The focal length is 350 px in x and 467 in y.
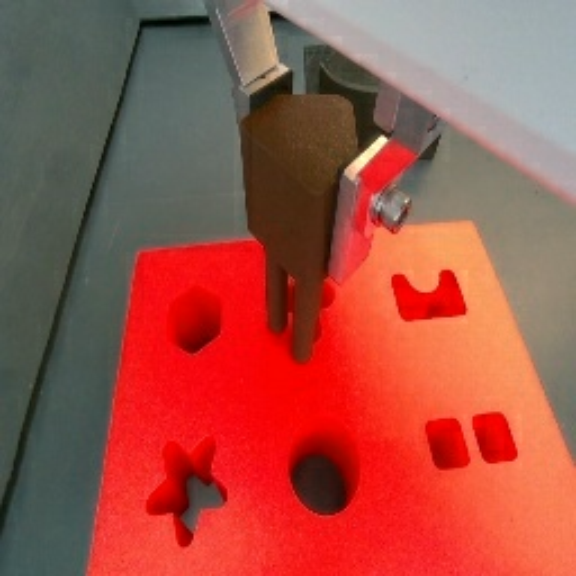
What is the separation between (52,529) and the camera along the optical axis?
0.204 m

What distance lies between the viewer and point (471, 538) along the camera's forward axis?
15.7cm

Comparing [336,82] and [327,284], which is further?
[336,82]

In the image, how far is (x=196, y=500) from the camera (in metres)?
0.209

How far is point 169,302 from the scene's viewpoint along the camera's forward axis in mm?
214

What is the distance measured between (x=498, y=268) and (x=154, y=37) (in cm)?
45.1

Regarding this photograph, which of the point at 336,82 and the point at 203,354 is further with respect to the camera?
the point at 336,82

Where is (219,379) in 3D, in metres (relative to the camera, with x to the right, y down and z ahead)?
(-0.034, 0.036, 0.192)

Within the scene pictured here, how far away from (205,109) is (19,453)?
11.50 inches

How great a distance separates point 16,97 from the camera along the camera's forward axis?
0.291 metres

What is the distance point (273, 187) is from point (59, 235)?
23.9cm

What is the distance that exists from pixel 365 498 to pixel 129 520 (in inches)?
4.32

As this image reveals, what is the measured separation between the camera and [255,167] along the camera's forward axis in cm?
12.6

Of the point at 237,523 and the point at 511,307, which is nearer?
the point at 237,523

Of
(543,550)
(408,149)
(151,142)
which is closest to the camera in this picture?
(408,149)

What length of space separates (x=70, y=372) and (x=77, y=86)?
0.726ft

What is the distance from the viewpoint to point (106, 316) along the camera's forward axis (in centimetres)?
26.9

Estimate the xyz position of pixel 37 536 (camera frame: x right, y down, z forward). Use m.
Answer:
(-0.142, 0.107, 0.203)

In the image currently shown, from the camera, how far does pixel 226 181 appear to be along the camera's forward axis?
1.098 ft

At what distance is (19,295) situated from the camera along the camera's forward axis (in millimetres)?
246

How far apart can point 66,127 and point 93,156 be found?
0.028 meters

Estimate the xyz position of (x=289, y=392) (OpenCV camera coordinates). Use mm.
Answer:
(4, 41, 188)

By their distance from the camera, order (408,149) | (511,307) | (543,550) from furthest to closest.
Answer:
(511,307)
(543,550)
(408,149)
